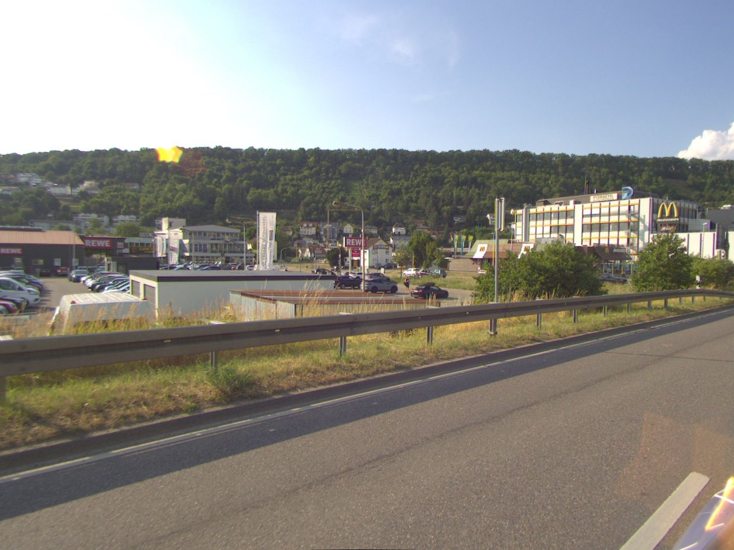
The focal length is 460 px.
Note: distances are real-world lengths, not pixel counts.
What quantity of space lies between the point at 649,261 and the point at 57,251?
84.1 meters

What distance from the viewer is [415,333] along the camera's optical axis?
9.95m

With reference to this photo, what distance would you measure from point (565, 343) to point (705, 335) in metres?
4.15

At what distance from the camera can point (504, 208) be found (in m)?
9.24

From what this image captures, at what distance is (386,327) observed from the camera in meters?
6.89

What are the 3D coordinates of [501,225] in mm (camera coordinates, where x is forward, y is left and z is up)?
(9336, -2760, 976)

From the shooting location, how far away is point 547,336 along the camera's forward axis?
949 centimetres

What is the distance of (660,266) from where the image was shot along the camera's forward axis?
29621mm

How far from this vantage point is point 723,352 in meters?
8.52

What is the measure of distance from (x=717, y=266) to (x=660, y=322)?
80.4 ft

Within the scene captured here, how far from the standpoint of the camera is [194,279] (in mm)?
19773

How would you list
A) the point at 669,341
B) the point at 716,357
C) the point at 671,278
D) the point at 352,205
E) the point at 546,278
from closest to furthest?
1. the point at 716,357
2. the point at 669,341
3. the point at 546,278
4. the point at 352,205
5. the point at 671,278

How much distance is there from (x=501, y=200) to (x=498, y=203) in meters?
0.08

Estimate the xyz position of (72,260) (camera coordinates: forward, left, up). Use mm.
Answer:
(77223, 50218, 2352)

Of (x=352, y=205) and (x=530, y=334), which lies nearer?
(x=530, y=334)

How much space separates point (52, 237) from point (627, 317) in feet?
300

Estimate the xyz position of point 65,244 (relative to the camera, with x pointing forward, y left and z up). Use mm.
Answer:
(76437, 50957, 4888)

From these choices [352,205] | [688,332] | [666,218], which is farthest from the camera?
[666,218]

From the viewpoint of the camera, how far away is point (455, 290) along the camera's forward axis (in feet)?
182

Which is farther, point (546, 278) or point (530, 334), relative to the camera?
point (546, 278)

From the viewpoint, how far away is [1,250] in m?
71.3

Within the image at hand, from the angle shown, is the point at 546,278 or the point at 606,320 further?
the point at 546,278

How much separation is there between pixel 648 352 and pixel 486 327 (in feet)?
11.8
